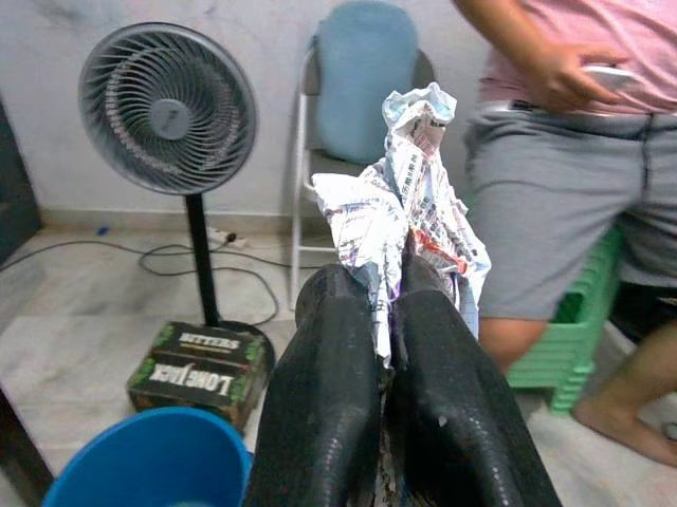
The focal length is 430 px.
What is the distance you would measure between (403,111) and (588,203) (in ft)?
2.137

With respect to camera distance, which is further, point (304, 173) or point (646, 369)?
point (304, 173)

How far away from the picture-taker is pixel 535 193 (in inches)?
25.59

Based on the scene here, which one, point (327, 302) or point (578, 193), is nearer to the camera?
point (327, 302)

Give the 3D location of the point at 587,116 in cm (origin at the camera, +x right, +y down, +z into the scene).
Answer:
(39.1, -21.2, 66.6)

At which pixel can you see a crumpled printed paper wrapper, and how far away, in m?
(407,190), 0.101 m

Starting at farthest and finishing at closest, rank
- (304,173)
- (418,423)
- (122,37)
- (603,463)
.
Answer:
(304,173) → (603,463) → (122,37) → (418,423)

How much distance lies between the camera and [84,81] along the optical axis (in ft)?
2.025

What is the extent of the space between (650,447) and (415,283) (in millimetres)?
1144

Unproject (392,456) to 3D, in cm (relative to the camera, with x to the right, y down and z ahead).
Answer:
(0.9, 3.3, 6.9)

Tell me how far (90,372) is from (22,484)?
0.316m

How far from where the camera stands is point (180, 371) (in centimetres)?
89.1

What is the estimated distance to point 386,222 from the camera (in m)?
0.091

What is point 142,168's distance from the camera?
0.693 m

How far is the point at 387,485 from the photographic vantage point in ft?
0.235

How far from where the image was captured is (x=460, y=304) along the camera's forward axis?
0.356 ft

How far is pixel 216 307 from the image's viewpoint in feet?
3.266

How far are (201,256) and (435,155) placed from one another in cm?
87.1
